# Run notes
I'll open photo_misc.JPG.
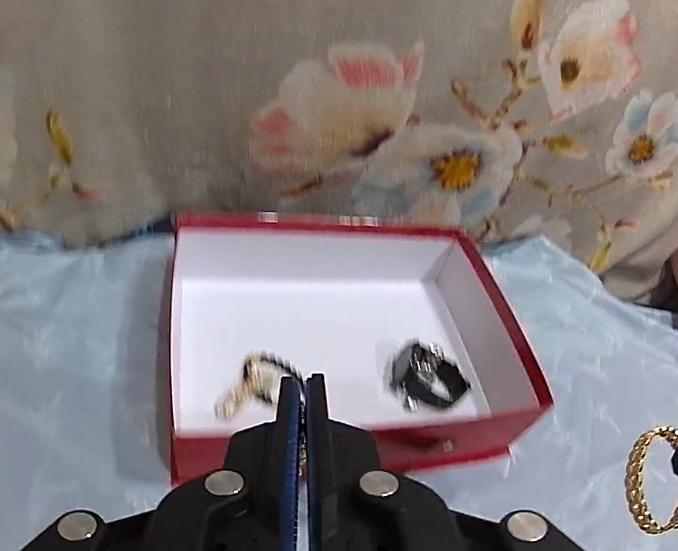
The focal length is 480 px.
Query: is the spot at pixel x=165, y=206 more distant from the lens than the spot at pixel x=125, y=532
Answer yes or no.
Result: yes
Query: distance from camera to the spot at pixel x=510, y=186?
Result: It's roughly 63.4 cm from the lens.
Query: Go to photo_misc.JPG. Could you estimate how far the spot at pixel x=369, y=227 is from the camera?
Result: Looks like 52.3 cm.
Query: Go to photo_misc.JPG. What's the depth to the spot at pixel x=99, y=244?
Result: The spot at pixel x=99, y=244 sits about 56.2 cm away.
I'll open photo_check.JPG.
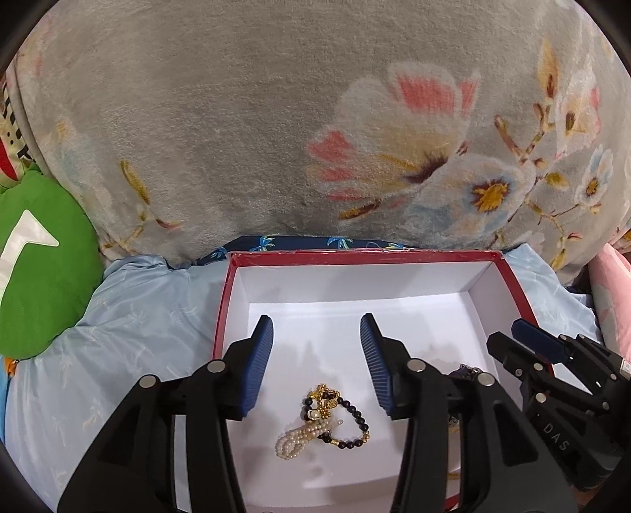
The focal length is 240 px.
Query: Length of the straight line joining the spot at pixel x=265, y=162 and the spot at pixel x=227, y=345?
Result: Looks like 18.4 cm.
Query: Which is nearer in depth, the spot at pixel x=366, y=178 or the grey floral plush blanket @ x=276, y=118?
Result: The grey floral plush blanket @ x=276, y=118 is closest.
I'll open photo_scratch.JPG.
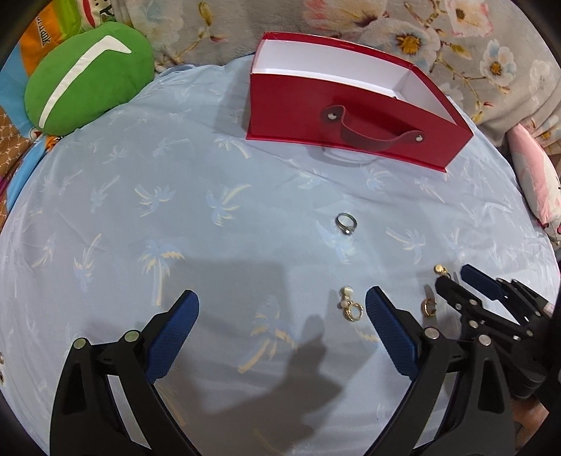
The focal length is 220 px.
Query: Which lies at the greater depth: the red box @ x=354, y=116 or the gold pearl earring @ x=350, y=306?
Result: I think the red box.
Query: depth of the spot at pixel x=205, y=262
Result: Estimated at 16.0 cm.
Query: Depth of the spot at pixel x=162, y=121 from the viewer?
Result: Depth: 27.0 cm.
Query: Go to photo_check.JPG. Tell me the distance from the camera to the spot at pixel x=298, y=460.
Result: It's roughly 17.1 cm from the lens.
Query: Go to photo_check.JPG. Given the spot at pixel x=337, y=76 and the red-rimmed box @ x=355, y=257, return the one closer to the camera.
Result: The spot at pixel x=337, y=76 is closest.
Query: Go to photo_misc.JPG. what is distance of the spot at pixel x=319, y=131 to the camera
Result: The spot at pixel x=319, y=131 sits about 51.1 cm away.
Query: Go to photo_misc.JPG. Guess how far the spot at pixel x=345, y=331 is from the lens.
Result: I'd say 51.8 cm.
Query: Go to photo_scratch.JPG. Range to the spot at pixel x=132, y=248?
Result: I'd say 15.7 cm.
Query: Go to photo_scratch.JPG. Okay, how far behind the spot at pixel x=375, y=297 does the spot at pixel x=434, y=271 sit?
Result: Estimated 7.4 cm.
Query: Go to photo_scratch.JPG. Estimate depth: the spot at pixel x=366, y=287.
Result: It's about 16.0 cm away.
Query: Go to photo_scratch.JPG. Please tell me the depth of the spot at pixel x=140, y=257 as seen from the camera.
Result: Around 15.4 cm.
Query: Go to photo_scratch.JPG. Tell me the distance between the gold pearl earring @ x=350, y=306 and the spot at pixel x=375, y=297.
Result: Close to 5.6 cm.
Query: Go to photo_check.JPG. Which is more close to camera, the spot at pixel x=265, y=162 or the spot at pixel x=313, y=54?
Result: The spot at pixel x=313, y=54.
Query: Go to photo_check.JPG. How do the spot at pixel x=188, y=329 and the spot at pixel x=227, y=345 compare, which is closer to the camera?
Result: Pretty sure it's the spot at pixel x=227, y=345.
